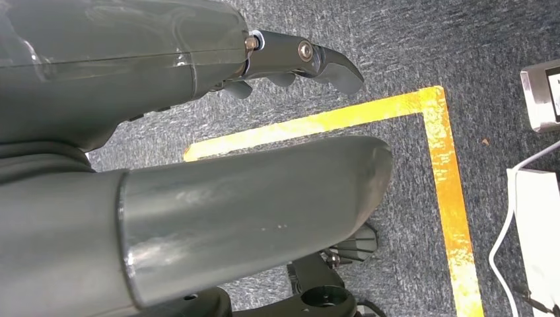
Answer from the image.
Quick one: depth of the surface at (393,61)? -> about 62.6 cm
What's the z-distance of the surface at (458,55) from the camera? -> about 56.9 cm
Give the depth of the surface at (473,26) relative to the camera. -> about 55.5 cm
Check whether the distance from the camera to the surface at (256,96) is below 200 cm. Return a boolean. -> true
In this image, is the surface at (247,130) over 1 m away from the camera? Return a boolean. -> false
